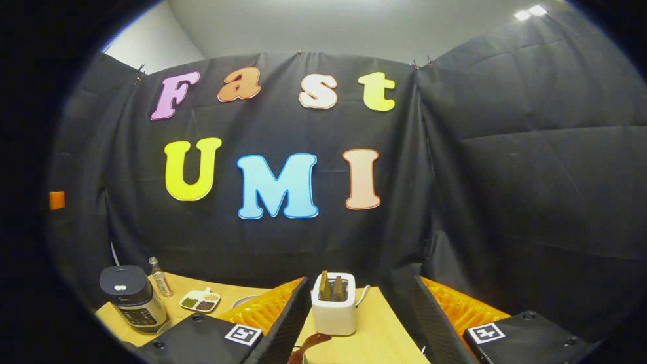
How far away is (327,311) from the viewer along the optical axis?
17.95 inches

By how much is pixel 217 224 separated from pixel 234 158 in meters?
0.35

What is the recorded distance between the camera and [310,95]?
0.97 metres

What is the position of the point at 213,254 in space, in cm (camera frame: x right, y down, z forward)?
(-54.1, 37.4, 84.8)

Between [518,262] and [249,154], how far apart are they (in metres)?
1.16

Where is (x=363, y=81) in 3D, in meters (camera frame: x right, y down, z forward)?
(0.196, -0.637, 1.028)

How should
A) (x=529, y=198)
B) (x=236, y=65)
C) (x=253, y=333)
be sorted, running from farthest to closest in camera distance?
(x=236, y=65), (x=529, y=198), (x=253, y=333)

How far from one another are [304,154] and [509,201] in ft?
2.79

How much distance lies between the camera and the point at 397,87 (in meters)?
1.06

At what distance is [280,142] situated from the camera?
0.93 metres

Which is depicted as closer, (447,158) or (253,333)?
(253,333)

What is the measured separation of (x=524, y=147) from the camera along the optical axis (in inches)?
17.06

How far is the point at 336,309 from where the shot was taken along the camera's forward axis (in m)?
0.45

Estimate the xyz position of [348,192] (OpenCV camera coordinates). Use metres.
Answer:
(0.114, 0.055, 0.946)

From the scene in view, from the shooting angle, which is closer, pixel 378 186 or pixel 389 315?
pixel 389 315

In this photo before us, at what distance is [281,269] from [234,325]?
0.90m

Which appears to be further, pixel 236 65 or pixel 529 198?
pixel 236 65

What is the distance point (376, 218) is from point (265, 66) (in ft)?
3.56

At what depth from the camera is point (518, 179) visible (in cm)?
46.1

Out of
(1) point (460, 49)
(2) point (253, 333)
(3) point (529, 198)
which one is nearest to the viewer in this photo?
(2) point (253, 333)

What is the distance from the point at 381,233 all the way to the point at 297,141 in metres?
0.63

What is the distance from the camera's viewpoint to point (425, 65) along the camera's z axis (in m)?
1.04

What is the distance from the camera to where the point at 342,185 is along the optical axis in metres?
0.94
